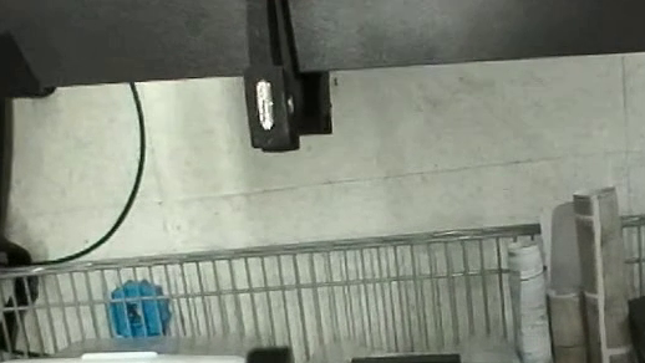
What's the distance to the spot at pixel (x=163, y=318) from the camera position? 1.27 m
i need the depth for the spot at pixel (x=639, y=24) 0.40 m
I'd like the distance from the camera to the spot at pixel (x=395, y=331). 1.21 m
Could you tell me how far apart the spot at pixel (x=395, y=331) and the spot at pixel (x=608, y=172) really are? 0.35 m
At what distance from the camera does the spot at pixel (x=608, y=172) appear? 1.17 m
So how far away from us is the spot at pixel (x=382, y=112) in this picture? 1.21 m
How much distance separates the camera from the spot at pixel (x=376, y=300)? 1.21 m
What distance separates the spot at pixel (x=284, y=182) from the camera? 1.25 m
